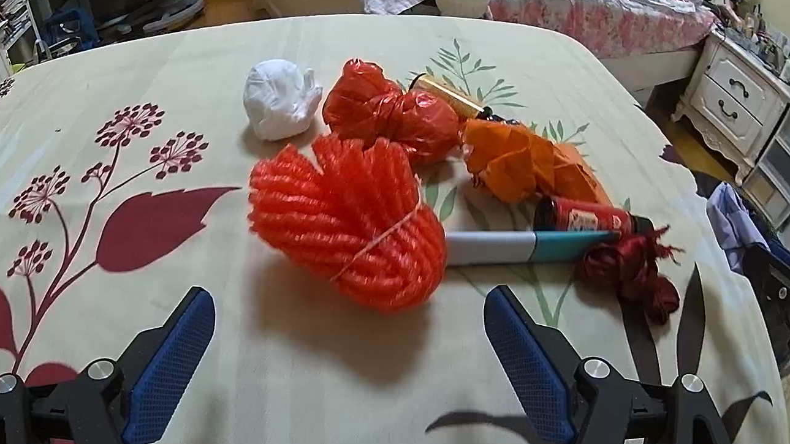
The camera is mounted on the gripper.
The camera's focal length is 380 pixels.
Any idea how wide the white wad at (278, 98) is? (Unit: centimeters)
4.7 centimeters

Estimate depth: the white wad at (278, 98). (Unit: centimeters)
20.3 centimeters

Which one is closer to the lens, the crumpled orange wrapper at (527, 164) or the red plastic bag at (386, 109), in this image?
The crumpled orange wrapper

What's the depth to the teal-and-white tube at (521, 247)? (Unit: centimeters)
15.0 centimeters

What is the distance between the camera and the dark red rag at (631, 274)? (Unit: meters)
0.134 meters

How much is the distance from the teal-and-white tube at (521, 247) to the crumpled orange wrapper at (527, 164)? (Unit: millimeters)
38 millimeters

